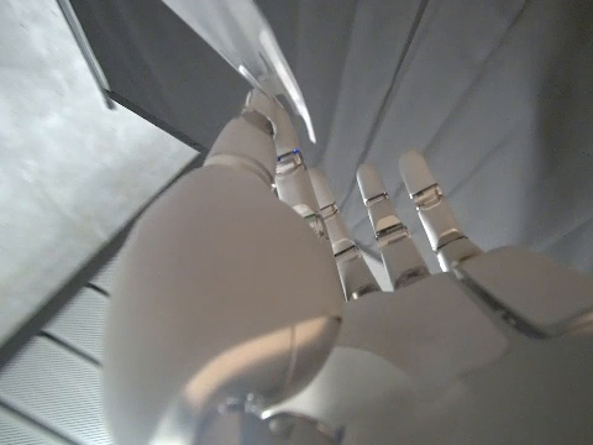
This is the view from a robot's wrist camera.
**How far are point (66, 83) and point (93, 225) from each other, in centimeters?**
52.8 cm

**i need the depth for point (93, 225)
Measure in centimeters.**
123.1 cm

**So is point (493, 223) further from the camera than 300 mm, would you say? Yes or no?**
yes

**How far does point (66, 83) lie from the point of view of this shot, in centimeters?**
90.3 cm

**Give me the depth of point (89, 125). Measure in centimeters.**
102.6 cm

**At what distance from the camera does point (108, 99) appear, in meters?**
0.924 m

